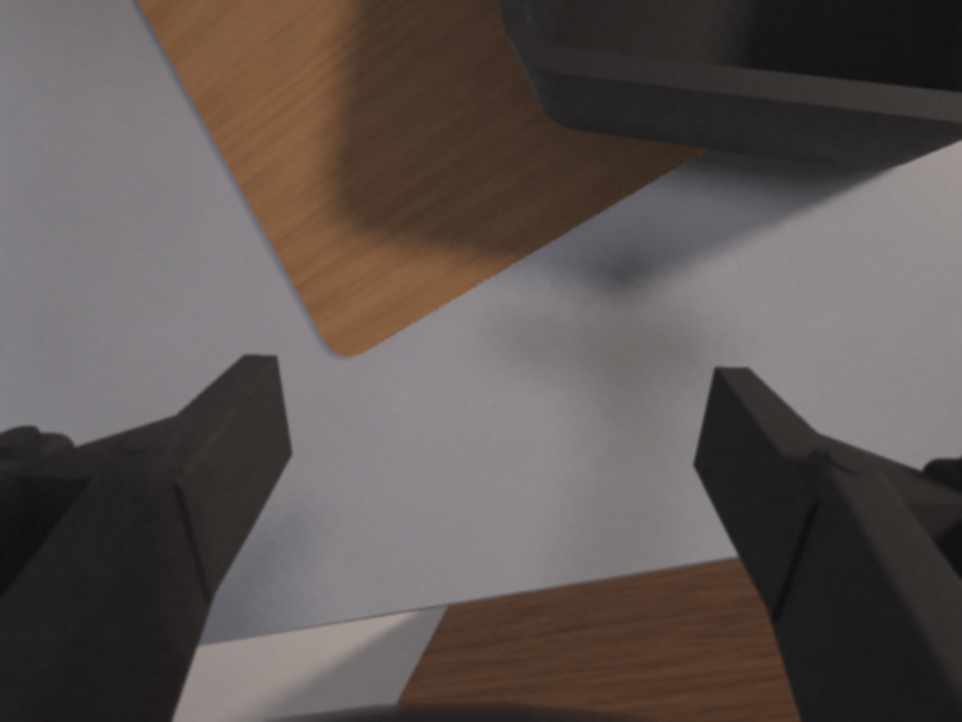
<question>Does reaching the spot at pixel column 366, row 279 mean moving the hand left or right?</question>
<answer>Easy: left.</answer>
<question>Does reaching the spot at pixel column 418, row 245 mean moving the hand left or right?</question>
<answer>Easy: left.</answer>
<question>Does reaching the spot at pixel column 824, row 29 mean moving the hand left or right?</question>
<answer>Easy: right.</answer>
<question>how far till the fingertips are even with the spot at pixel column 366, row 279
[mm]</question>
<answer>Roughly 123 millimetres.</answer>
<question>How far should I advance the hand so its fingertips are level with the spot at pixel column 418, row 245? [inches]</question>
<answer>Looks like 4.8 inches.</answer>
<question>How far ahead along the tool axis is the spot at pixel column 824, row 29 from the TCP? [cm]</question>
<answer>11.5 centimetres more.</answer>
